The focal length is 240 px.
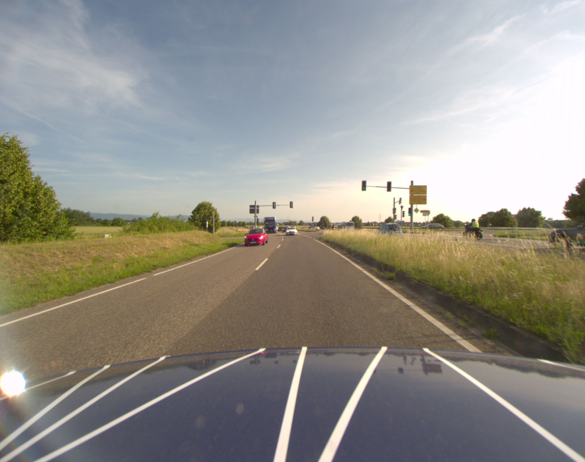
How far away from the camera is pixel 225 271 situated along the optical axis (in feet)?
31.0

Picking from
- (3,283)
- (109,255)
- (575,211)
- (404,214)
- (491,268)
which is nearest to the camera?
(491,268)

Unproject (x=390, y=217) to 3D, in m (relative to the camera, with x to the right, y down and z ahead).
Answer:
(31.55, -4.44, 73.90)

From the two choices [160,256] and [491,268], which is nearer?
[491,268]

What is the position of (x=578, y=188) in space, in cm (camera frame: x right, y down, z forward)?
(3292, -485, 2528)

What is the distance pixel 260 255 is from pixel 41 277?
28.6ft

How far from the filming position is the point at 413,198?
106 ft

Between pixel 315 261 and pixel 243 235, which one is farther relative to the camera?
pixel 243 235

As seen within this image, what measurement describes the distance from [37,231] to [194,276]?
410 inches

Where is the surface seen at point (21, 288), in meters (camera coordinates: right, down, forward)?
(-7.00, 1.49, 6.55)

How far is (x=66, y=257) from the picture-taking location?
871 centimetres

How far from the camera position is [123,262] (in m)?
10.5

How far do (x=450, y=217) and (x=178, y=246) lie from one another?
74192 mm

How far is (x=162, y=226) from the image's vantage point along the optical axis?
2041 cm

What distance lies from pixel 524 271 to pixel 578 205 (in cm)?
3254

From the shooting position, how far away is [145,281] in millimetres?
8355

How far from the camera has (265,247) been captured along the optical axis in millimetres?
19599

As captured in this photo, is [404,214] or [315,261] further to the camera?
[404,214]

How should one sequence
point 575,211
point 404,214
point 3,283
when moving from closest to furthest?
point 3,283 → point 575,211 → point 404,214

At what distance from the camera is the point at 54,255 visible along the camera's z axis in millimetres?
8491

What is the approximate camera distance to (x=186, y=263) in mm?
12426

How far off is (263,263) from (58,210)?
39.4 ft

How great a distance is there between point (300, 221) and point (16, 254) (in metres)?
72.4
